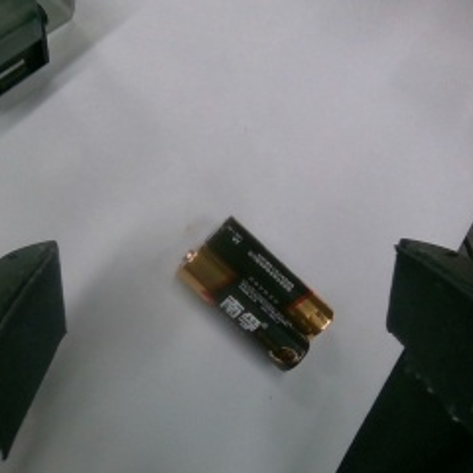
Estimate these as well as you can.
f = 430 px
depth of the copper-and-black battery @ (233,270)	14.1 centimetres
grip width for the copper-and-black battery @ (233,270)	2.5 centimetres
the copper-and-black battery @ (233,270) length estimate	4.8 centimetres
